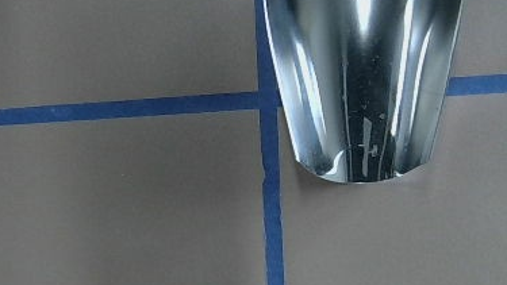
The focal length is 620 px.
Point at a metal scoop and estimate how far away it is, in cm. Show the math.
Location: (365, 38)
Edges: (265, 16), (459, 16)
Apparent size = 459 - 265 = 194 px
Real size ≈ 9.5 cm
Distance = focal length * real size / apparent size = 620 * 9.5 / 194 = 30.4 cm
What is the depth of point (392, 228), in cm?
34.3
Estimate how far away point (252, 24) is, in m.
0.355
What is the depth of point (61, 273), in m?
0.368
